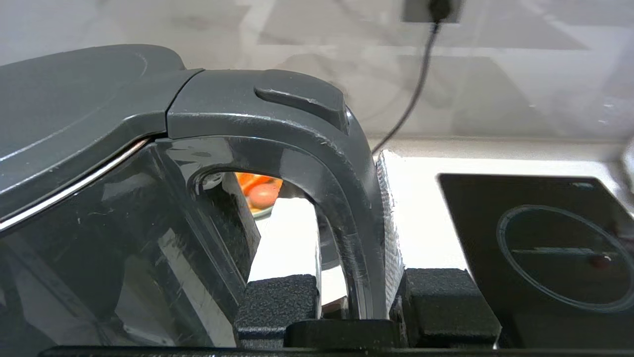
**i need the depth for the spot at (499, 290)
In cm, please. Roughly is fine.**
It's 45 centimetres away.

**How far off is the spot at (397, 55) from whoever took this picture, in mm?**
I'd say 539 millimetres.

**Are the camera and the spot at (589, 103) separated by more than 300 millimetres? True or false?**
true

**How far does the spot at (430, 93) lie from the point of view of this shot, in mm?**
About 584 millimetres.

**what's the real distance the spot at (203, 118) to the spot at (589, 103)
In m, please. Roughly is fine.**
roughly 0.75 metres

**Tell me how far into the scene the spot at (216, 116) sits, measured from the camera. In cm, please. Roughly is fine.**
8 centimetres from the camera.

